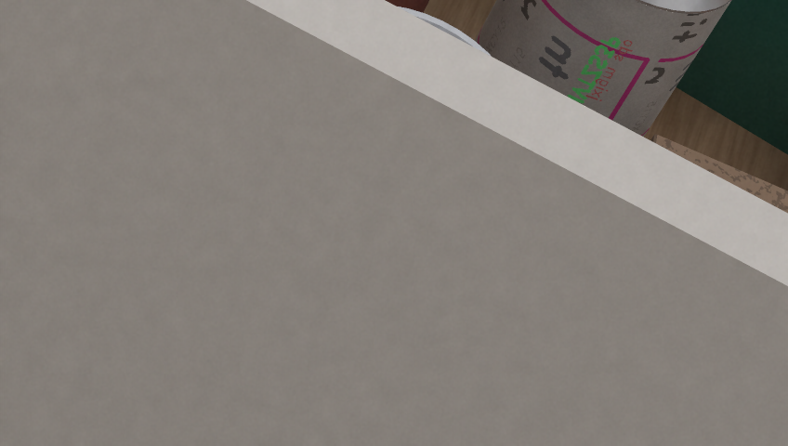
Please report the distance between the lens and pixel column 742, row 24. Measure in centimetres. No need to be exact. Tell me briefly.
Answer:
The camera is 86cm from pixel column 742, row 24.
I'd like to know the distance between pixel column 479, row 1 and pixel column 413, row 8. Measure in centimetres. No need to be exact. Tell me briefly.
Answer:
~8cm
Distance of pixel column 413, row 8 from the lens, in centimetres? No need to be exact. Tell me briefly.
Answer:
It's roughly 81cm from the lens.
